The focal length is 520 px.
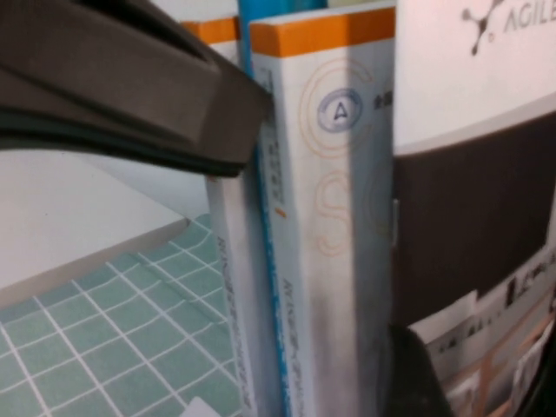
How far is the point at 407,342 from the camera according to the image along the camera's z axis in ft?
0.33

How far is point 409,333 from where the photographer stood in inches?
4.15

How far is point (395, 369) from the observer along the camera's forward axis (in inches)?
3.54
